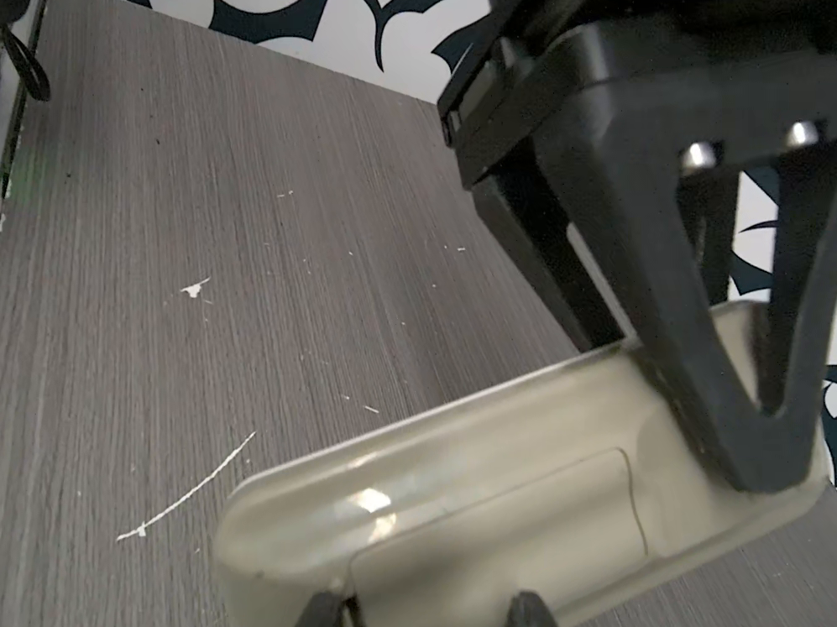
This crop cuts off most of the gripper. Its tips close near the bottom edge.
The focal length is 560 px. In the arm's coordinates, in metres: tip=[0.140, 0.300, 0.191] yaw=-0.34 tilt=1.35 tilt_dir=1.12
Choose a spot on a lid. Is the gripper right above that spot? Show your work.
Lid: at (515, 520)
Spot straight below the gripper: (416, 626)
Error right in the picture ≈ 0.013 m
Error up in the picture ≈ 0.014 m
Picture right, in the arm's axes = (cos(yaw), sin(yaw)) = (cos(-0.34), sin(-0.34)) = (0.943, -0.333)
Picture up, in the arm's axes = (-sin(yaw), cos(yaw)) = (0.333, 0.943)
Move = error right · picture right + error up · picture up = 0.013 · (0.943, -0.333) + 0.014 · (0.333, 0.943) = (0.017, 0.009) m
Goal = tip + move = (0.140, 0.300) + (0.017, 0.009) = (0.157, 0.309) m
Length of the move = √(0.017² + 0.009²) = 0.019 m
Lined up (within 0.02 m)? 0.019 < 0.02, so yes
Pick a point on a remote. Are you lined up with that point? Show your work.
Remote: at (289, 512)
Spot straight below the gripper: (416, 626)
Error right in the picture ≈ -0.026 m
Error up in the picture ≈ 0.012 m
Picture right, in the arm's axes = (cos(yaw), sin(yaw)) = (cos(-0.34), sin(-0.34)) = (0.943, -0.333)
Picture up, in the arm's axes = (-sin(yaw), cos(yaw)) = (0.333, 0.943)
Move = error right · picture right + error up · picture up = -0.026 · (0.943, -0.333) + 0.012 · (0.333, 0.943) = (-0.021, 0.020) m
Goal = tip + move = (0.140, 0.300) + (-0.021, 0.020) = (0.119, 0.320) m
Length of the move = √((-0.021)² + 0.020²) = 0.029 m
Lined up (within 0.02 m)? 0.029 ≥ 0.02, so no
